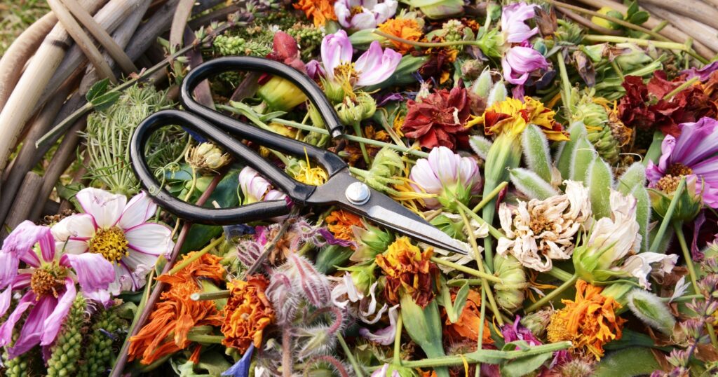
<question>Could a parallel gripper set to 5.9 cm close around the scissors at [294, 189]?</question>
<answer>Nope.</answer>
<question>length the scissors at [294, 189] please
Use cm.</question>
<answer>17.0 cm.</answer>
<question>depth from camera for the yellow marigold flower at [519, 118]
Use cm.</question>
<answer>40.6 cm.</answer>
<question>So how far away from us is the wilted white flower at [544, 227] in this picture? Use cm.</question>
<answer>38.2 cm.</answer>
<question>Give your best guess for how wide the black scissor handle at [261, 134] is. Use cm.</question>
<answer>4.4 cm.</answer>
